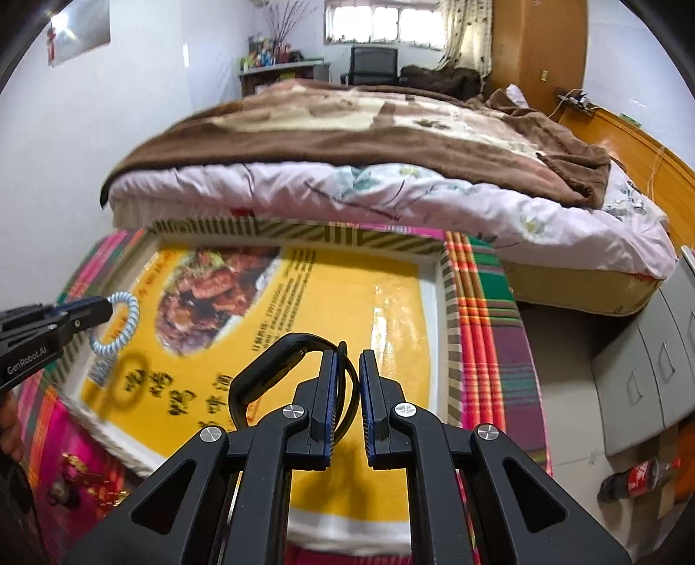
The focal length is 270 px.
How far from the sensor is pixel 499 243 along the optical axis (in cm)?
45.4

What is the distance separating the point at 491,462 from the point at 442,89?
7.638 ft

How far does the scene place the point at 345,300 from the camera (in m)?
0.216

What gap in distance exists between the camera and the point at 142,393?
0.506ft

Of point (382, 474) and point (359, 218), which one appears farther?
point (359, 218)

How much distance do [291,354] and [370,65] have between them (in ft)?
8.680

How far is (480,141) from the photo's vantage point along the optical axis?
68.8 centimetres

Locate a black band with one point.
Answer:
(269, 373)

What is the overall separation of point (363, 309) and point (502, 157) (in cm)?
73.9

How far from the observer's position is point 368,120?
29.36 inches

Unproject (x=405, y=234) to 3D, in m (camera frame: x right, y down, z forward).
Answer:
(0.051, -0.049, 0.223)

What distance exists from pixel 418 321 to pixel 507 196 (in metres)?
0.439

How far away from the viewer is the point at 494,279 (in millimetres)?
236

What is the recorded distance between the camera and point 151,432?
0.449ft

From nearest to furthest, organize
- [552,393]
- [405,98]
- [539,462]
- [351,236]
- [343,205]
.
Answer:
[539,462], [351,236], [343,205], [552,393], [405,98]

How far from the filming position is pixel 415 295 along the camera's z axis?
220 mm

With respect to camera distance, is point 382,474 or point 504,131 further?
point 504,131

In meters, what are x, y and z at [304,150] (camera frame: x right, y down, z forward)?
(-0.094, -0.323, 0.546)
